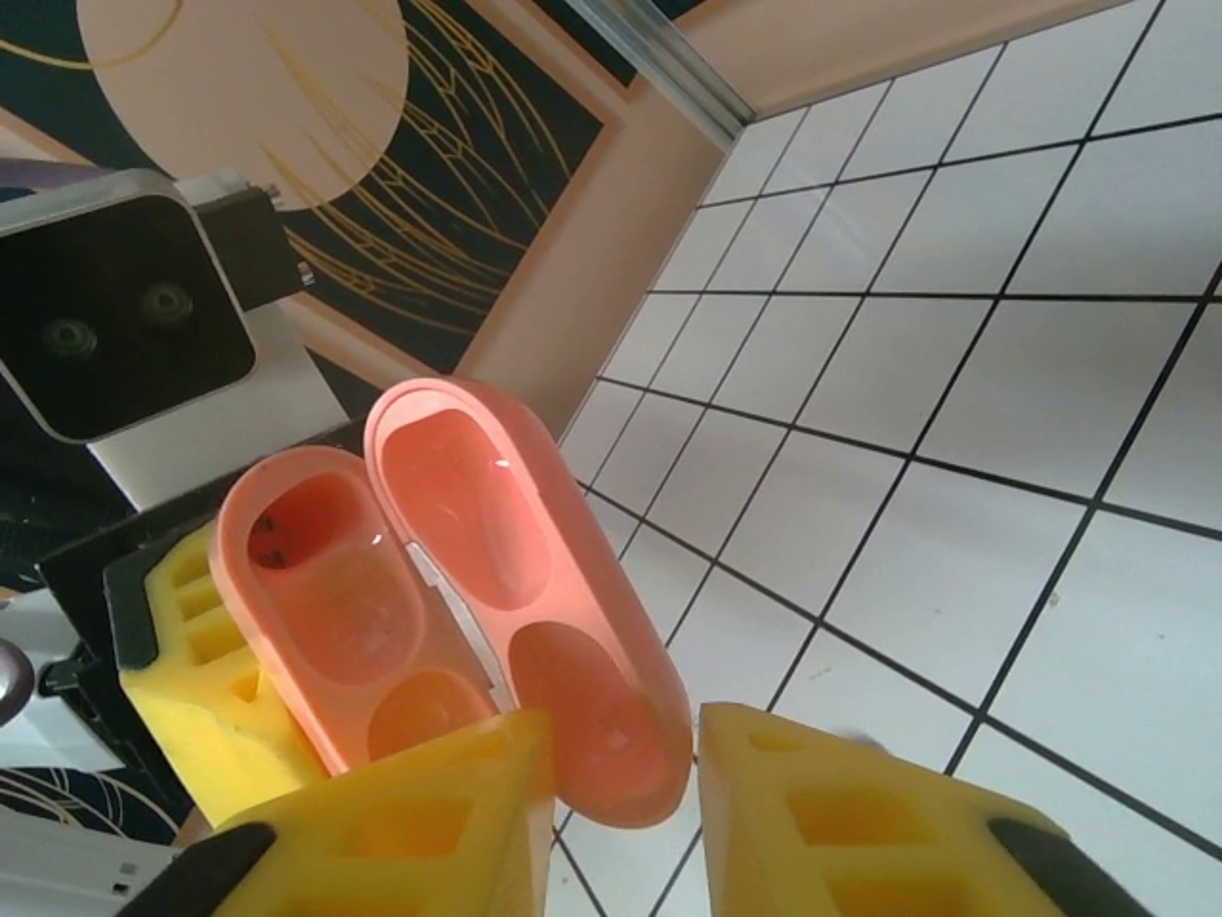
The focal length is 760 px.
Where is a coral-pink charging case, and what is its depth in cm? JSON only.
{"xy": [464, 491], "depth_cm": 9.2}
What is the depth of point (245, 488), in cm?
8.7
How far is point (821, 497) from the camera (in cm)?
43.8
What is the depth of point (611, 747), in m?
0.092
